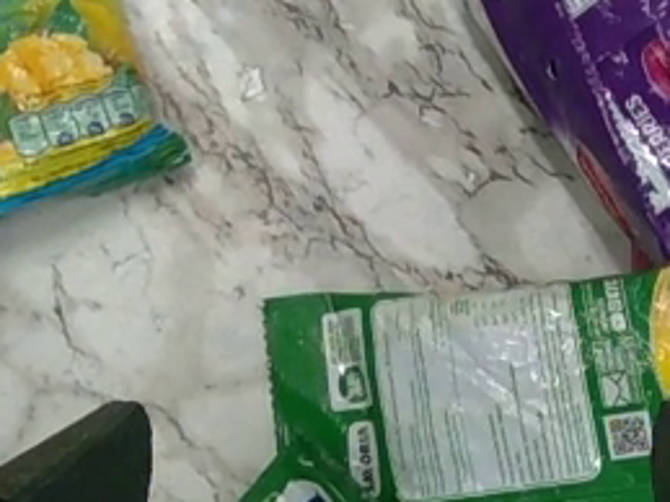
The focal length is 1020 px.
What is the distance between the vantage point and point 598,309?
267mm

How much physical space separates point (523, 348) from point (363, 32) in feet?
0.381

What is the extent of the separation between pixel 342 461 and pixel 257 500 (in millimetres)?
27

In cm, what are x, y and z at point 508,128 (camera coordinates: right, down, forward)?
(5.5, -3.9, 32.0)

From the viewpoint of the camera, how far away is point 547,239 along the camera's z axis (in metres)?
0.313

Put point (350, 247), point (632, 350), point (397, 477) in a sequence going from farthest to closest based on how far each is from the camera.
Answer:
point (350, 247) > point (397, 477) > point (632, 350)

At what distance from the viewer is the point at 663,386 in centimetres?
25.8

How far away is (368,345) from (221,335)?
44 millimetres

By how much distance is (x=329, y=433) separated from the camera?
11.57 inches

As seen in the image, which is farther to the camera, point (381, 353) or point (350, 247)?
point (350, 247)

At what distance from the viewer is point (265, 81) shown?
319mm

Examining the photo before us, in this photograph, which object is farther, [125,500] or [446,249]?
[446,249]

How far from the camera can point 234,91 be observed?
318 millimetres

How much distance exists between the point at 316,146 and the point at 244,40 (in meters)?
0.040

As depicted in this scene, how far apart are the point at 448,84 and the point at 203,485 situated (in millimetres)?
143

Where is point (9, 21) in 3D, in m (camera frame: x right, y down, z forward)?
(-0.088, -0.062, 0.290)

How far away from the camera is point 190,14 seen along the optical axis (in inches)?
12.70

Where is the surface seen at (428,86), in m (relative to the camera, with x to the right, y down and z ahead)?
(0.030, -0.051, 0.321)

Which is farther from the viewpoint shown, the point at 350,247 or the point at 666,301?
the point at 350,247

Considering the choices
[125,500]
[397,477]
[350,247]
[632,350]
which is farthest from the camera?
[350,247]

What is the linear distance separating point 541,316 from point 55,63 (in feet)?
0.490

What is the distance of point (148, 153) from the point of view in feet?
0.960

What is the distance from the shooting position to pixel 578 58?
287 mm
